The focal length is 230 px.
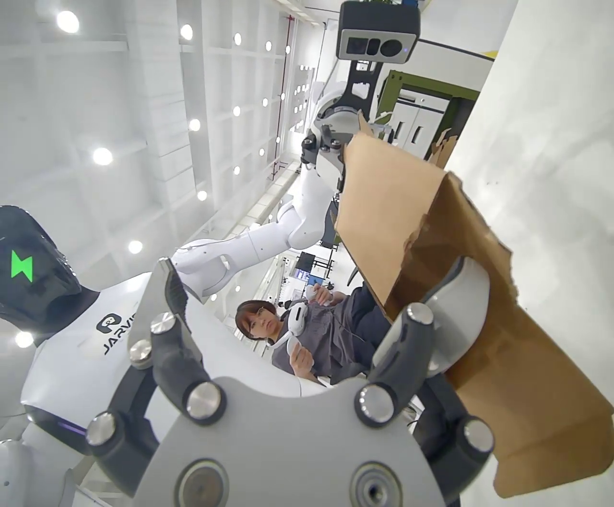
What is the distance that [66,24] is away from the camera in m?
2.44

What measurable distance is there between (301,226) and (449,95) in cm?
73.6

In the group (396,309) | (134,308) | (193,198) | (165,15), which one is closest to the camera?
(396,309)

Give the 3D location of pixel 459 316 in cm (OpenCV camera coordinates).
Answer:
(5.5, 2.5, 7.4)

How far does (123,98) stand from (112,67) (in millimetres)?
458

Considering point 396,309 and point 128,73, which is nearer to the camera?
point 396,309

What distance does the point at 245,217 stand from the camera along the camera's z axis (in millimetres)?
6833

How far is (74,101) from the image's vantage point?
3.10 m

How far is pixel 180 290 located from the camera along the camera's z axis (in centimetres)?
10.0

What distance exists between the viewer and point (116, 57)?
3350 mm

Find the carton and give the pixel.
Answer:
(393, 210)

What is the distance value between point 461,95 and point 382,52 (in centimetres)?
72.6

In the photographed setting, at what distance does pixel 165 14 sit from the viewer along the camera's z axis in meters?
3.47

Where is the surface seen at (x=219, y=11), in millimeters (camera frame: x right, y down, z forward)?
(-1466, -4449, 4077)

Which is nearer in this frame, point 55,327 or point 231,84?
point 55,327

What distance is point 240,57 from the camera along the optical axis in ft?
16.23

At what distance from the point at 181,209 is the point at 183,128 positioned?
1.69 meters

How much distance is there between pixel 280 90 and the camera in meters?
6.63
